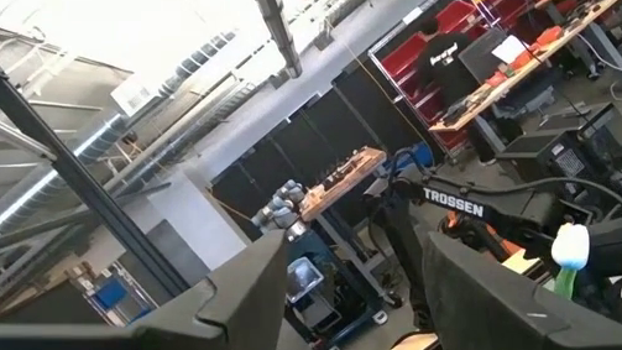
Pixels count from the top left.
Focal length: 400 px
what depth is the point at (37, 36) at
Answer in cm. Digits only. 273.9
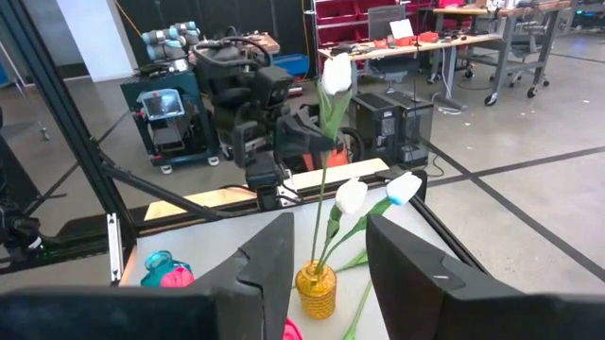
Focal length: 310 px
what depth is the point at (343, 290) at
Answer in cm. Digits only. 59.3
